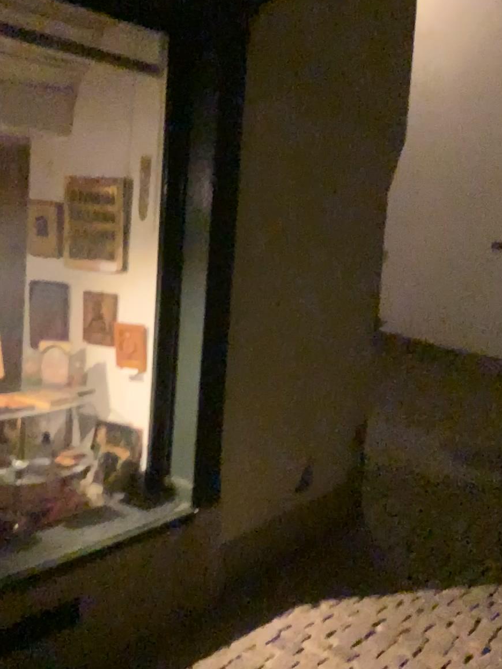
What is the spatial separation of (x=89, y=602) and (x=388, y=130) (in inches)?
101

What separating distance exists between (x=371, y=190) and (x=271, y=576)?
1.81 metres

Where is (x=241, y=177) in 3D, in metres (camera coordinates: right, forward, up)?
(-0.04, 3.53, 0.60)

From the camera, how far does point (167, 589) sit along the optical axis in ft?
11.2

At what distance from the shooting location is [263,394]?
3.88 m

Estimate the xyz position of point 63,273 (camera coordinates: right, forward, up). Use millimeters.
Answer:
(-744, 3690, 244)

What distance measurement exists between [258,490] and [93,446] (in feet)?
2.47

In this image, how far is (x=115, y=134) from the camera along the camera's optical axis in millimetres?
3549

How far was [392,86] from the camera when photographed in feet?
14.5

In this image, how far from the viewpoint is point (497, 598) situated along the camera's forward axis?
3.95 m

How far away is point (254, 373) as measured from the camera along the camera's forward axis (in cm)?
379

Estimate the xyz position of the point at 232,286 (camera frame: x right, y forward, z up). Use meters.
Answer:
(-0.07, 3.60, 0.19)

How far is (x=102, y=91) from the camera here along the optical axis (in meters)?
3.55

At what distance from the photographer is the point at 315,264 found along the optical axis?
4.13 metres

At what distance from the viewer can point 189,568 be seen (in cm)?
353

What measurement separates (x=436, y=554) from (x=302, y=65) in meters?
2.27
